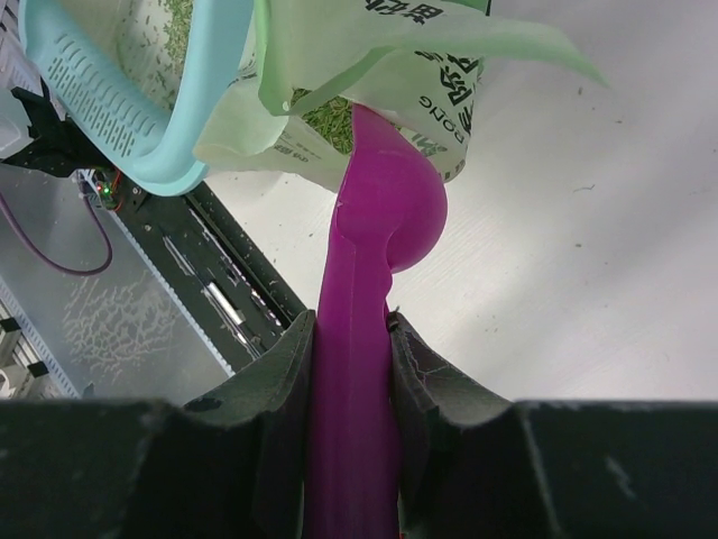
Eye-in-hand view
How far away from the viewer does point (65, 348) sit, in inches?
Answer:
Somewhere near 30.8 inches.
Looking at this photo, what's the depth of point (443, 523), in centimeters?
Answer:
It's roughly 6.5 centimeters from the lens.
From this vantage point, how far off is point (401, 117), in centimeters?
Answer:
21.0 centimeters, roughly.
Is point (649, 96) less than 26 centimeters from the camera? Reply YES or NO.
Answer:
NO
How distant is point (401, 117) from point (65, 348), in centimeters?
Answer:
Best guess: 82.0 centimeters.
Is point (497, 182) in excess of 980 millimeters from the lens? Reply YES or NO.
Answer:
NO
